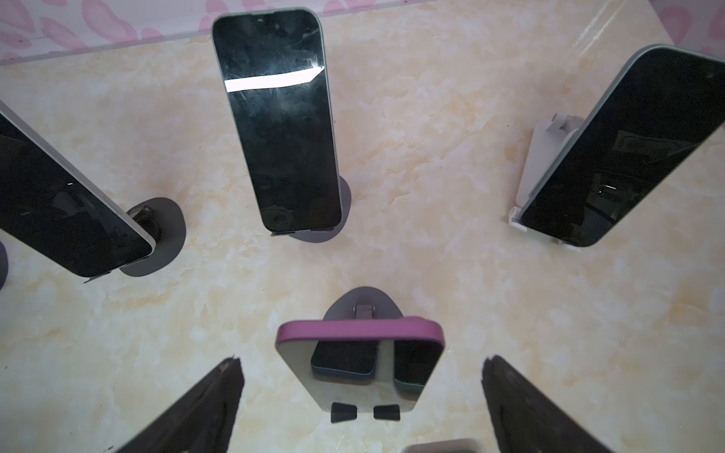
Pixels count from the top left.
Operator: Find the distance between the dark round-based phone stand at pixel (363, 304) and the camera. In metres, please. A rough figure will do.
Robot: 0.26
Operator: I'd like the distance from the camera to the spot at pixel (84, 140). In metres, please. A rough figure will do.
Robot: 0.33
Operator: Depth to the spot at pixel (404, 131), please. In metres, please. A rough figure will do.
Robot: 0.31
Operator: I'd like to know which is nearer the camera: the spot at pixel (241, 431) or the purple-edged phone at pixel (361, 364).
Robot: purple-edged phone at pixel (361, 364)
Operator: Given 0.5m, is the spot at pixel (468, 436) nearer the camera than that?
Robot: Yep.
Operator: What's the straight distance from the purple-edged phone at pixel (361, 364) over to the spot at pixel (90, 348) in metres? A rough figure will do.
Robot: 0.31
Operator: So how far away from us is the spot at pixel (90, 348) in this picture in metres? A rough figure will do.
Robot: 0.26
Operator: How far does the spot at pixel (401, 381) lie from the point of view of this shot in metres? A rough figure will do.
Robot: 0.13
